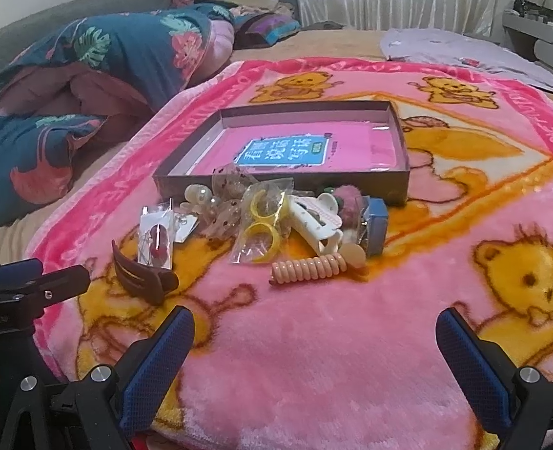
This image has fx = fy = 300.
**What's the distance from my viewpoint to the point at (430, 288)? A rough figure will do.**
212 millimeters

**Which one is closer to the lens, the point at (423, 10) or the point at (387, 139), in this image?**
The point at (387, 139)

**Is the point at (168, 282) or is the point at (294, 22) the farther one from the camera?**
The point at (294, 22)

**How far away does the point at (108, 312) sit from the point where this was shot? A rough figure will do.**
257 millimeters

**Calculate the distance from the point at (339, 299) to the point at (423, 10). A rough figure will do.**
2922 millimeters

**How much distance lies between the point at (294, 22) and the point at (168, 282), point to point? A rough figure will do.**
1726 millimeters

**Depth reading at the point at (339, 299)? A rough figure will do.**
222 millimeters

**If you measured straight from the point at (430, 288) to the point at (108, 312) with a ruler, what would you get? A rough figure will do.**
299 millimeters

